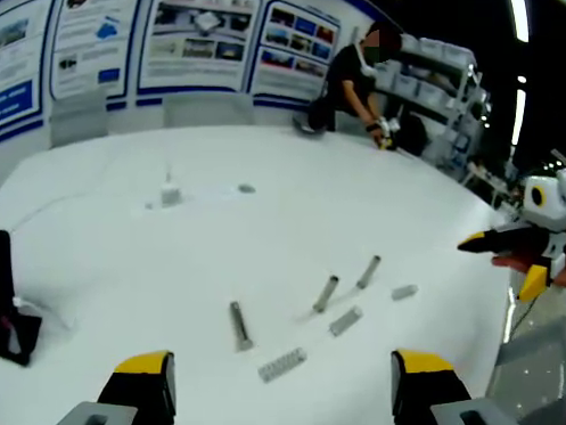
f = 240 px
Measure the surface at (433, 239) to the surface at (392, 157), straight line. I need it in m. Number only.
0.869
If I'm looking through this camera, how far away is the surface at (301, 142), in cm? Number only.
98.6
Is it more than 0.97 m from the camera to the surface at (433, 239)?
Nope
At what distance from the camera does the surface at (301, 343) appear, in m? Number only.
0.244
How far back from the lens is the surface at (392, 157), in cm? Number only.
127.6
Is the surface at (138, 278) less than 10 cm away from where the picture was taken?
Nope
